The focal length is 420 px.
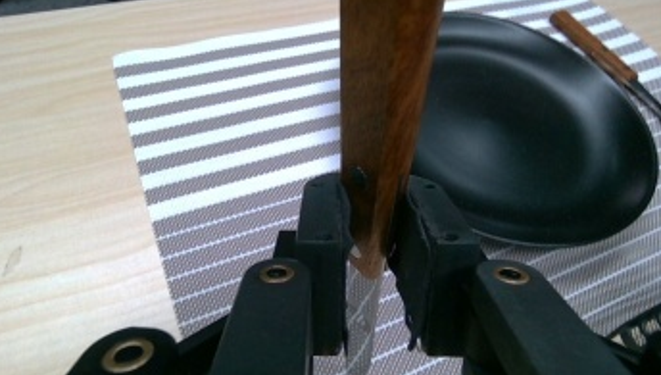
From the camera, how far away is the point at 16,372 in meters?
0.188

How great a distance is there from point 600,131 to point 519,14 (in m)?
0.162

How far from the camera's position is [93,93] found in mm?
287

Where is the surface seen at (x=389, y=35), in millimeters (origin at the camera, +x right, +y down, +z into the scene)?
(9, -23, 64)

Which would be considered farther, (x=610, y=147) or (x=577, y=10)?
(x=577, y=10)

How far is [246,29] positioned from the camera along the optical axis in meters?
0.342

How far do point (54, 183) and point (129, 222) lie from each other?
0.054 metres

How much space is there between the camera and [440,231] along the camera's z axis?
8.0 centimetres

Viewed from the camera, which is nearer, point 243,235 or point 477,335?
point 477,335

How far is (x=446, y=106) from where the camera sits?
30.0 centimetres

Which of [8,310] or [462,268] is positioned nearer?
[462,268]

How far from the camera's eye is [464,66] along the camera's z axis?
32.3cm

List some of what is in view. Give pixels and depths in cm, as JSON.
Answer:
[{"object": "wooden-handled utensil", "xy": [389, 75], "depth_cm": 6.8}, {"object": "striped placemat", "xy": [216, 133], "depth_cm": 27.7}, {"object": "black plate", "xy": [525, 133], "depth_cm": 29.4}, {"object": "fork", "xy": [619, 66], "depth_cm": 34.5}]

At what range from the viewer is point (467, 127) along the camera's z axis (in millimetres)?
292

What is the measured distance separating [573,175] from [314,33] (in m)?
0.225

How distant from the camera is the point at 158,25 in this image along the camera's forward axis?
1.097 ft

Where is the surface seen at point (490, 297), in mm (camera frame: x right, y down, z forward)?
(26, 17, 66)

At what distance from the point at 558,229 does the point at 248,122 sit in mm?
204
